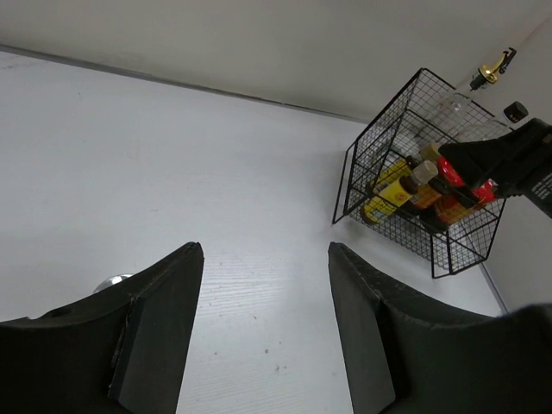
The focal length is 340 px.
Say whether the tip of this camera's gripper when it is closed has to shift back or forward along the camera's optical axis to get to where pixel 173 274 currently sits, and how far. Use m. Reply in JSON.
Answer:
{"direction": "back", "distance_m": 0.042}

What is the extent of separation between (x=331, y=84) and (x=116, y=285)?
2.465ft

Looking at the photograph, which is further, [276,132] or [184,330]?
[276,132]

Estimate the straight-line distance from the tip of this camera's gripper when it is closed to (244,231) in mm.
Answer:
386

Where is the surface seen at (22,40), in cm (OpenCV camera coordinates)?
(-39.9, -26.7, 52.2)

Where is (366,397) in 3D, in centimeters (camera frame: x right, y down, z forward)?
(2.3, 4.8, 8.8)

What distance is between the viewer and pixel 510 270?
0.78 meters

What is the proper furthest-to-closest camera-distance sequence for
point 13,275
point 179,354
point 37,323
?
point 13,275 → point 179,354 → point 37,323

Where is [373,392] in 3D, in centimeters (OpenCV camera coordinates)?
(2.3, 4.4, 8.1)

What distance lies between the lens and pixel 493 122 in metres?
0.58

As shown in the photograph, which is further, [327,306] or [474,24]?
[474,24]

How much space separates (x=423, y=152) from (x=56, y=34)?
62.1cm

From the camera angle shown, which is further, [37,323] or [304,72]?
[304,72]

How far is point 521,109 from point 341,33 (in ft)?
1.13

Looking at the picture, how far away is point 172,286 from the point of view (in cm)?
10.7

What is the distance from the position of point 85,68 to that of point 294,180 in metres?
0.41

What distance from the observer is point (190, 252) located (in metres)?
0.13

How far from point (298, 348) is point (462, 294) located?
0.41m

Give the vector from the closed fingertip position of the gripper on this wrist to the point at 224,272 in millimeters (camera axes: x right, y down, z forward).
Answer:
(-71, 71, 332)

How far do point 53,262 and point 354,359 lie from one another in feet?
1.34

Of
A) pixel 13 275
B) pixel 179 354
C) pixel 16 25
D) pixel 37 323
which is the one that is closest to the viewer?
pixel 37 323

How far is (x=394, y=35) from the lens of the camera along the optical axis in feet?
2.26

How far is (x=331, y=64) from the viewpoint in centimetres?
71.0

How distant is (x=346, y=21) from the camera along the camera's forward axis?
2.078ft

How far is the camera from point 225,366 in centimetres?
41.7

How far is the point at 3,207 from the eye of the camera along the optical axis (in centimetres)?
39.7

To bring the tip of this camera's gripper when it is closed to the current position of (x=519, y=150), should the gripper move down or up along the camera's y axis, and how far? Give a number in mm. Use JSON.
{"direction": "up", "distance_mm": 86}
